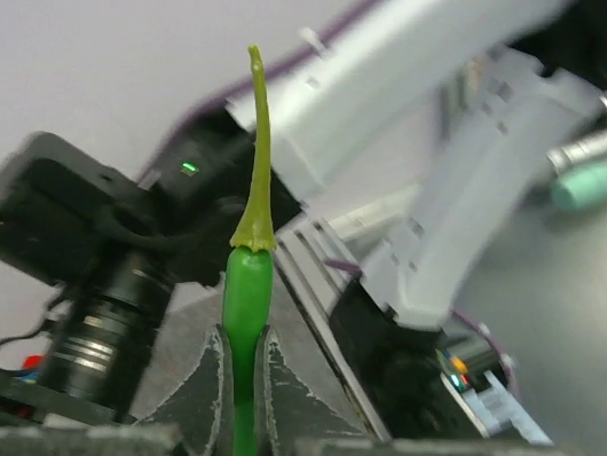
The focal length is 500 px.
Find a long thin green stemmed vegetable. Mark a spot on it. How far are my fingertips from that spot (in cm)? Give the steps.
Where the fingertips would meet: at (247, 338), depth: about 14.9 cm
Long thin green stemmed vegetable: at (247, 292), depth: about 13.0 cm
Forward = object depth - fingertip depth = 13.0 - 14.9 = -1.9 cm
Right of the fingertips: about 0.0 cm
Down from the fingertips: about -1.4 cm
Distance = sqrt(forward^2 + right^2 + down^2) = sqrt((-1.9)^2 + 0.0^2 + (-1.4)^2) = 2.4 cm
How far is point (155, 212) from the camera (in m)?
0.277
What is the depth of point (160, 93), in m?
0.557
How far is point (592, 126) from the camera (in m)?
0.685
